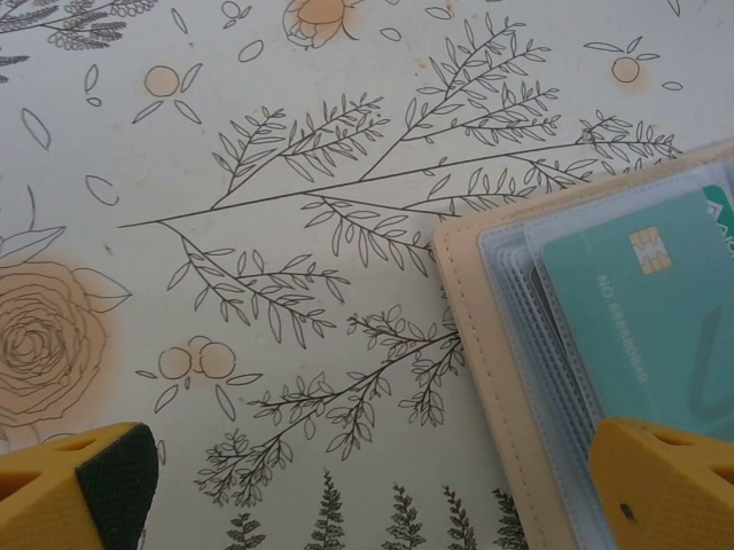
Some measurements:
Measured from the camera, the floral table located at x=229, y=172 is 12.1 cm away.
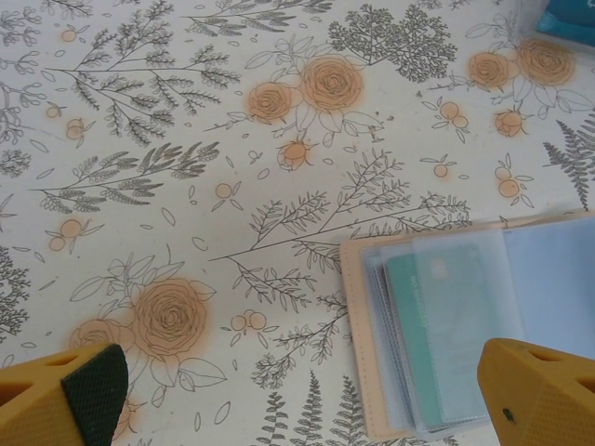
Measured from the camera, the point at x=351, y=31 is 24.5 cm away.
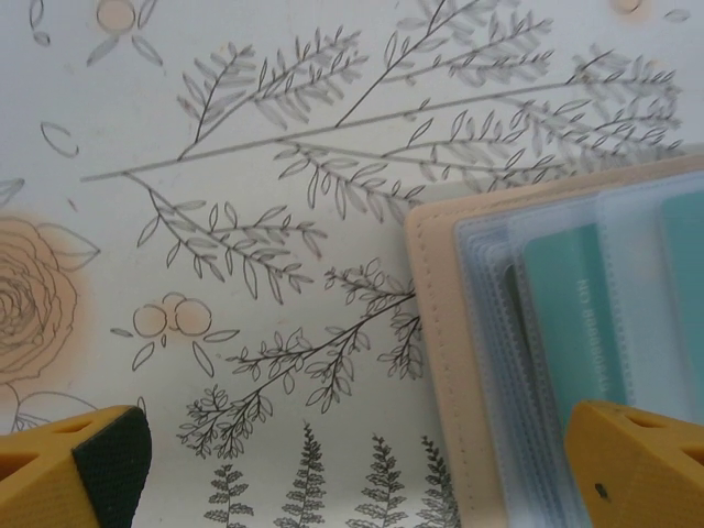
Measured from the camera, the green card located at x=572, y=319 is 10.1 cm away.
